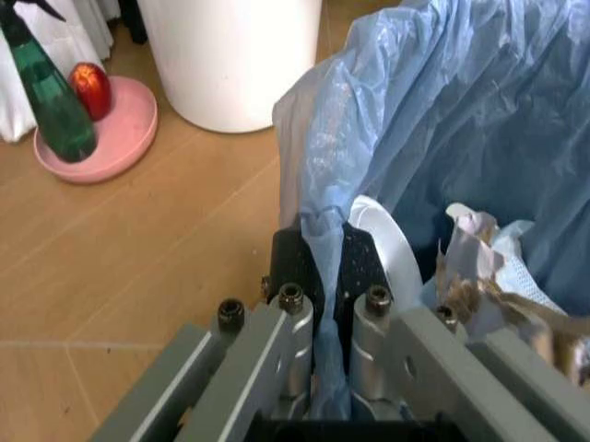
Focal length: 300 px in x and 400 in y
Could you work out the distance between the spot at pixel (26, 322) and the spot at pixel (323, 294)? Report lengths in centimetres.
About 50.2 cm
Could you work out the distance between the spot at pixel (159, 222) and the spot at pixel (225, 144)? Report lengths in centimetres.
About 17.0 cm
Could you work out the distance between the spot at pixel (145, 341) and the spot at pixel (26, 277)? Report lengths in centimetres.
About 20.7 cm
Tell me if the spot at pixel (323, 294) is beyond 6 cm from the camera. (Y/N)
Y
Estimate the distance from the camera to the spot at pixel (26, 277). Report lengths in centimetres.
About 44.2 cm
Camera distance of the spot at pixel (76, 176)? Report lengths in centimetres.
About 50.3 cm
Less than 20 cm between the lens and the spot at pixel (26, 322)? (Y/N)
N
